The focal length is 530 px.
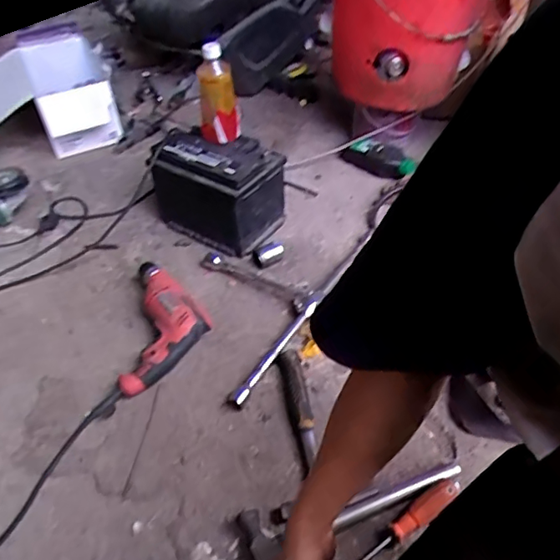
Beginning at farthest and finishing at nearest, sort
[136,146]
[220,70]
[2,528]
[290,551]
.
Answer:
[136,146] > [220,70] > [2,528] > [290,551]

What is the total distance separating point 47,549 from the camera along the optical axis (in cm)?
70.9

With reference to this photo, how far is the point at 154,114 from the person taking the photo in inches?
57.39

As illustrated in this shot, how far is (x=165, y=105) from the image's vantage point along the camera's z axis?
4.873ft

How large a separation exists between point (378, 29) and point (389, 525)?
3.001 feet

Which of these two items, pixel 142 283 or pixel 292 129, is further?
pixel 292 129

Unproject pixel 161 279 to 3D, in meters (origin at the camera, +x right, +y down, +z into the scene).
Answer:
(-0.224, -0.001, 1.003)

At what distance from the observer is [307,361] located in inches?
36.52

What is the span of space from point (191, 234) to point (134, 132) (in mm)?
369

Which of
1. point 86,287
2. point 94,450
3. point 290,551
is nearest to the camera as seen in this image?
point 290,551

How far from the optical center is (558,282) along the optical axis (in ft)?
0.780

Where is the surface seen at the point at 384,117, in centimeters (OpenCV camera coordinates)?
(26.6, -41.6, 135.7)

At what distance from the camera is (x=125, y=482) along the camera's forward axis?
772 mm

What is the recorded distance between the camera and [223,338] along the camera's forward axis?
0.972 metres

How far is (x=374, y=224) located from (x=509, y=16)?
643mm

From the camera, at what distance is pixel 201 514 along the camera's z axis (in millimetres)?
740

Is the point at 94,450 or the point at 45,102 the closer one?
the point at 94,450

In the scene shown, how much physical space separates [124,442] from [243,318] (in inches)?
12.29

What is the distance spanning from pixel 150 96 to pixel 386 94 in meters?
0.690

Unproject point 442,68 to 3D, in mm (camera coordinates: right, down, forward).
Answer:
(347, -450, 1129)

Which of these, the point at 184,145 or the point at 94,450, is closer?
the point at 94,450

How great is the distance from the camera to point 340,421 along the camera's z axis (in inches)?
19.65

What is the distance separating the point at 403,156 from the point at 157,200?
60.4 centimetres
